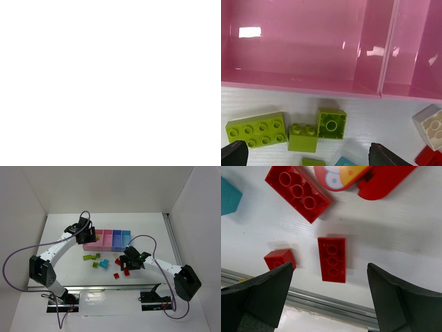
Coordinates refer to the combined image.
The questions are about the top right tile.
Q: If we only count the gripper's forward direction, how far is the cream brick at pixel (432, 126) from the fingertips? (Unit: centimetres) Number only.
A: 11.1
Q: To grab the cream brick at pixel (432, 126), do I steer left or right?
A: right
